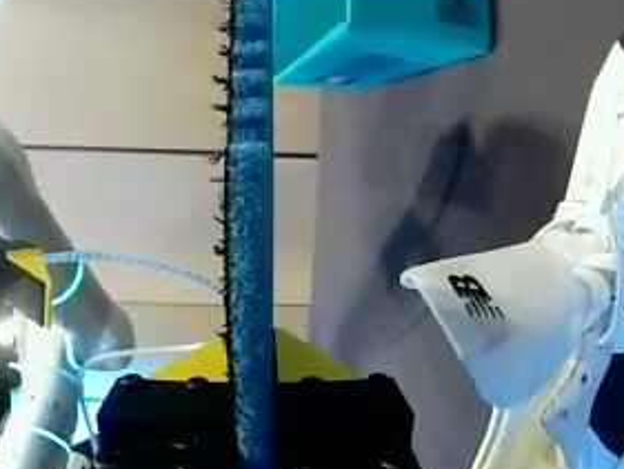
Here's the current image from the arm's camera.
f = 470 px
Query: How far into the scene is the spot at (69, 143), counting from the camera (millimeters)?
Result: 1497 mm
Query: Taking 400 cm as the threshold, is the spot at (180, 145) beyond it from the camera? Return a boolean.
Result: false
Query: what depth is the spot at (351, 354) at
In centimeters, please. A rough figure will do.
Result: 75 cm
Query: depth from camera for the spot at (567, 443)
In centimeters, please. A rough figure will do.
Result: 18 cm
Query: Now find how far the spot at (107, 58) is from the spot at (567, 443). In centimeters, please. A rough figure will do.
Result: 178 cm
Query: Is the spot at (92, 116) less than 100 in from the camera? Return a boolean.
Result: true
